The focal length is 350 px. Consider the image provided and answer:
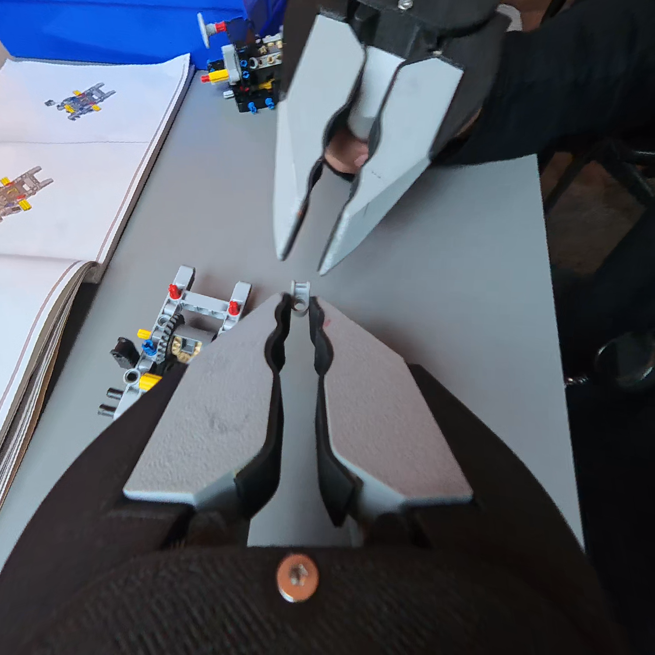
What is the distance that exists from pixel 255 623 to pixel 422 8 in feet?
0.674

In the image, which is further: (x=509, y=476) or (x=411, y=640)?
(x=509, y=476)

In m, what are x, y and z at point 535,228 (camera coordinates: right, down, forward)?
(0.134, -0.064, 0.242)

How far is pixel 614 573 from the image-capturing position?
0.550 ft

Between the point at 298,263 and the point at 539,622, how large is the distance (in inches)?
7.74

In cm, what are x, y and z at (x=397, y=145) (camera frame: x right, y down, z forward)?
(2.8, -7.5, 14.9)

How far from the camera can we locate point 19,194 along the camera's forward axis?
0.243m

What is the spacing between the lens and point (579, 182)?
131.8 centimetres

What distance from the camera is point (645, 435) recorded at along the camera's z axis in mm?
173

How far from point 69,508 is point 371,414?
0.061 meters

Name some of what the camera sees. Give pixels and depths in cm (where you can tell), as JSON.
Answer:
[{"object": "small grey connector", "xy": [300, 295]}, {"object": "bench", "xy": [450, 297], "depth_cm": 21.2}]

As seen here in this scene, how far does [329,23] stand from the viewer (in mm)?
149

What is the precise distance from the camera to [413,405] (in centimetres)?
8.5

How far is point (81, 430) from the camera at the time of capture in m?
0.164

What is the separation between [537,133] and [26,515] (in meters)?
0.387

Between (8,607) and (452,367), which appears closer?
(8,607)

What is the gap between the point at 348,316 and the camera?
0.666ft
